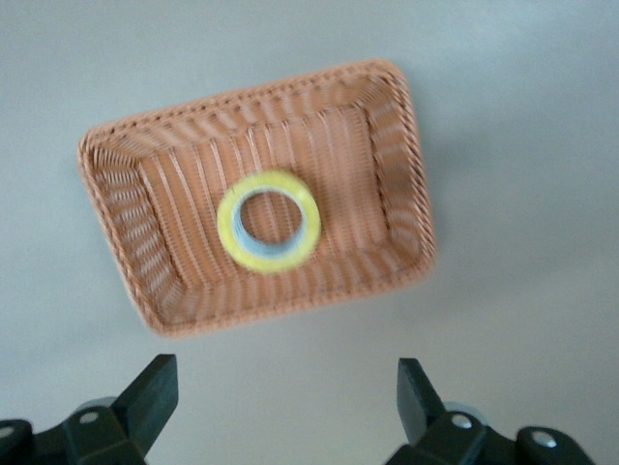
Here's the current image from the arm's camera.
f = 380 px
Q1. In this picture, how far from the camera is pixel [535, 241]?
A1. 0.488 m

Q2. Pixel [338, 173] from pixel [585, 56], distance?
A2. 0.315 m

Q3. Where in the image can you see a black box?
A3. no black box visible

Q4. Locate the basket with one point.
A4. [387, 194]

